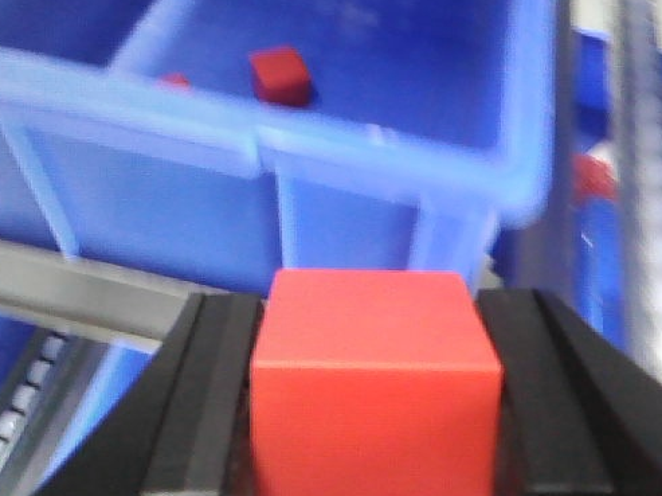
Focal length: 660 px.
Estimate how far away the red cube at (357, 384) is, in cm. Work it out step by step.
True span ≈ 3.4 cm
Edges: (250, 384), (501, 384)
Span in the image = 501 - 250 = 251 px
Distance = focal length * true span / span in the image = 660 * 3.4 / 251 = 8.9 cm
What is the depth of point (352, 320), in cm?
9.9
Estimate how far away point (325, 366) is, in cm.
8.8
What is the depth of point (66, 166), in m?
0.344
